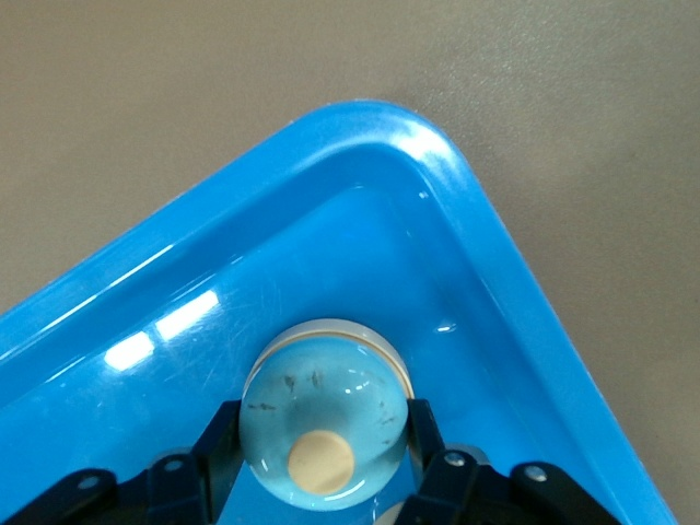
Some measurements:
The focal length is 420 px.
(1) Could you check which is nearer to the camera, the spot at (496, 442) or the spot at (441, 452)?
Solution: The spot at (441, 452).
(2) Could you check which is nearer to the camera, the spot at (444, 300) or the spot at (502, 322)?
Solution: The spot at (502, 322).
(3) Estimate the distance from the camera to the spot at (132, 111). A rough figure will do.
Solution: 16 cm.
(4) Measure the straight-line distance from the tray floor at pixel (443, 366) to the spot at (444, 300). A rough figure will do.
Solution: 3 cm.
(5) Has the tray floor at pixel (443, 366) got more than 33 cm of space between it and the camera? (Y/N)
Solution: N.
